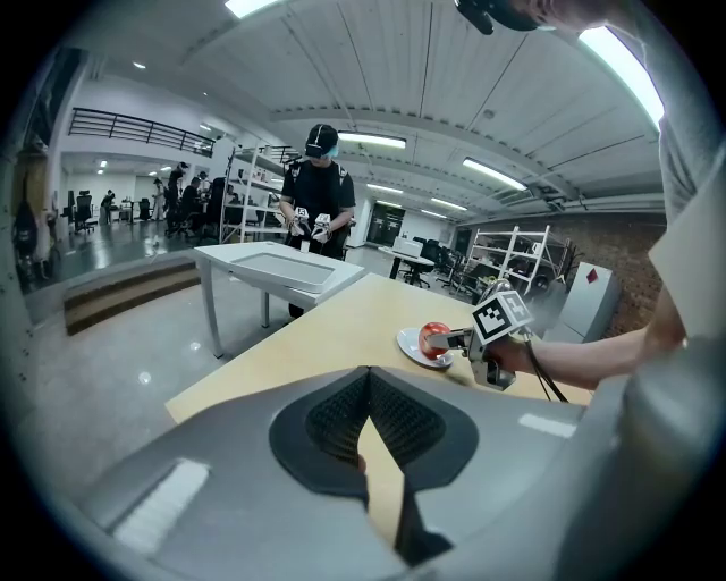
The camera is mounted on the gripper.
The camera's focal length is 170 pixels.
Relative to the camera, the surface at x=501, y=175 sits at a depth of 2019mm.
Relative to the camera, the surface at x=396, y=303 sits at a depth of 665mm.
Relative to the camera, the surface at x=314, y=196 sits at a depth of 1100mm.
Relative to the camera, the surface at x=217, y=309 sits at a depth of 1454mm.
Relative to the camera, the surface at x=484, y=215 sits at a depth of 4579mm.
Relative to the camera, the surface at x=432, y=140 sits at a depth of 2353mm.
